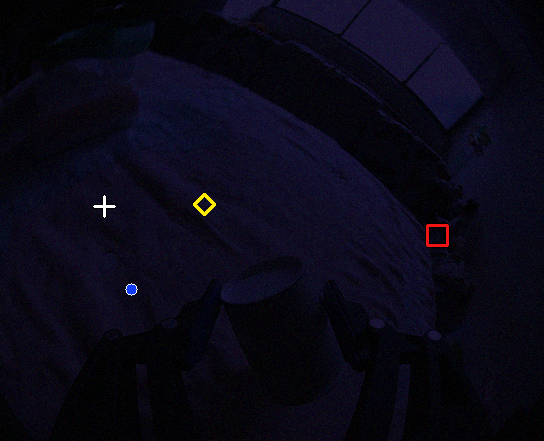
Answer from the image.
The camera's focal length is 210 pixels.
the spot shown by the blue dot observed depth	13.4 centimetres.
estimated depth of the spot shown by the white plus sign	15.4 centimetres.
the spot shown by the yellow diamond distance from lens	20.6 centimetres.
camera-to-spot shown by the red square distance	96.1 centimetres.
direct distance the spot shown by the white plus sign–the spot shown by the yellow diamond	10.5 centimetres.
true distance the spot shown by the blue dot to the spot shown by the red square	138.0 centimetres.
